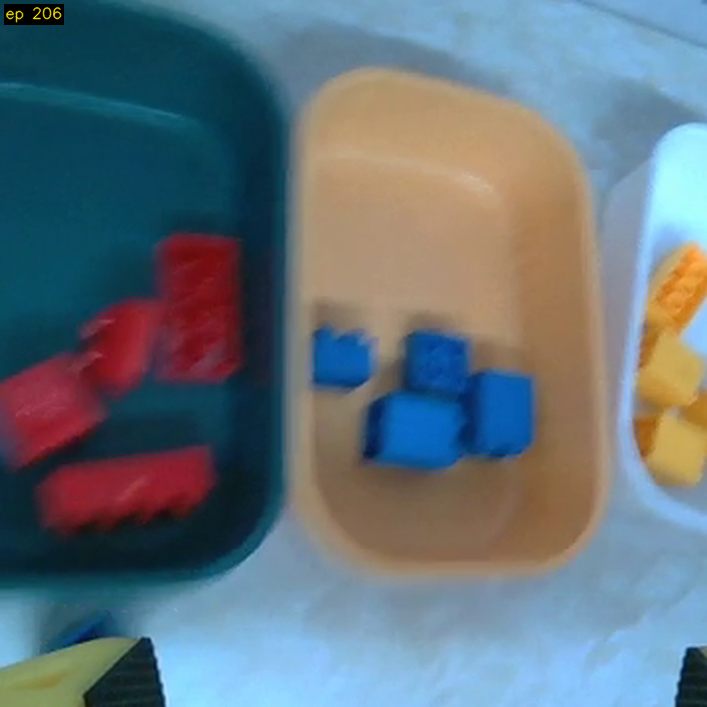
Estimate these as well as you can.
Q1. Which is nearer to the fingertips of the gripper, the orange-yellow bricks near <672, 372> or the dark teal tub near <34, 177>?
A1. the dark teal tub

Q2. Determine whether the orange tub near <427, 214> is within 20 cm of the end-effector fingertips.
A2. nope

